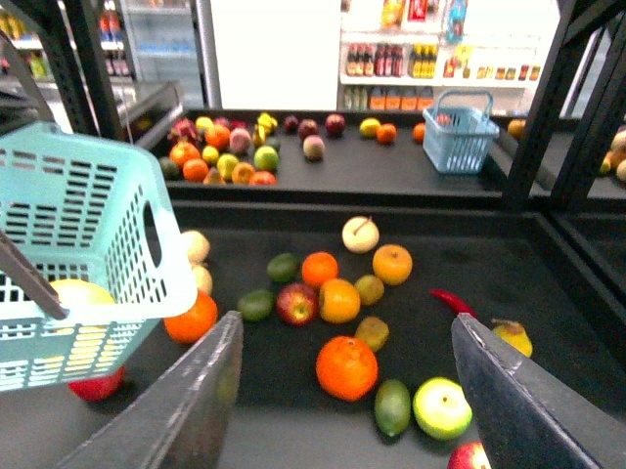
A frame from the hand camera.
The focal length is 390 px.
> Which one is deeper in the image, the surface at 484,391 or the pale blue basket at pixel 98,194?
Of the pale blue basket at pixel 98,194 and the surface at 484,391, the more remote from the camera is the pale blue basket at pixel 98,194.
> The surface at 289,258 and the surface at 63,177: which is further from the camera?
Checking the surface at 289,258 against the surface at 63,177, the farther from the camera turns out to be the surface at 289,258.
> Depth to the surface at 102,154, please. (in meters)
The camera's distance to the surface at 102,154 comes out to 0.512 metres.
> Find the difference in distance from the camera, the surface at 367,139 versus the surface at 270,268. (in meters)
The surface at 367,139 is more remote from the camera than the surface at 270,268 by 0.781 metres.
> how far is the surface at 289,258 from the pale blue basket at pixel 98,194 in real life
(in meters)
The Euclidean distance from the pale blue basket at pixel 98,194 to the surface at 289,258 measures 0.407 metres.
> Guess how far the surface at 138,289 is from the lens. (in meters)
Along the camera's viewing axis, the surface at 138,289 is 0.486 metres out.
